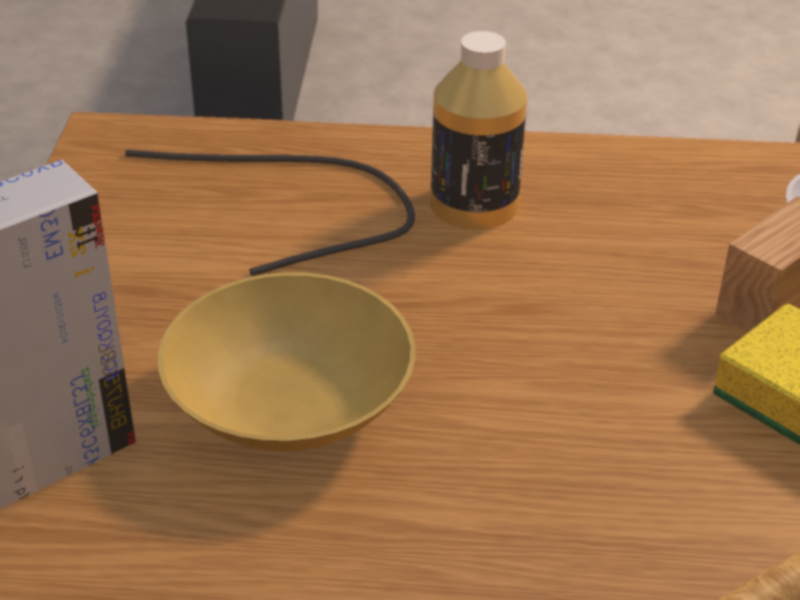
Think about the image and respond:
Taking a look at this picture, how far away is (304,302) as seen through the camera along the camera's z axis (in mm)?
853

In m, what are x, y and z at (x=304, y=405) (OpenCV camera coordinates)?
(-0.058, 0.064, 0.811)

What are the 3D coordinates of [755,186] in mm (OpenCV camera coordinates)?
(268, -85, 1011)

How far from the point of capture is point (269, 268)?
918 millimetres

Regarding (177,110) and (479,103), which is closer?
(479,103)

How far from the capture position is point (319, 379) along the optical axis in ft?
2.722

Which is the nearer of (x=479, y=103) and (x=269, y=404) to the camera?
(x=269, y=404)

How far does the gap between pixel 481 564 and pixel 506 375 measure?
154 mm

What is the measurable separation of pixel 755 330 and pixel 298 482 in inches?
11.65

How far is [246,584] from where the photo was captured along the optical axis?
0.709 metres

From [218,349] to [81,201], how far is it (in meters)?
0.183

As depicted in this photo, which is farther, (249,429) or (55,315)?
(249,429)

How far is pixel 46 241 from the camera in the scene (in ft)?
2.213

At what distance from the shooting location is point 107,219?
3.174ft

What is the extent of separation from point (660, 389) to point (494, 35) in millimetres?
267

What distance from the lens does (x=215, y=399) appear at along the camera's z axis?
2.656 feet

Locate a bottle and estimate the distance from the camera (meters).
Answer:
[478,137], 0.915 meters

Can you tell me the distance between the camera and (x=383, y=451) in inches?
30.98
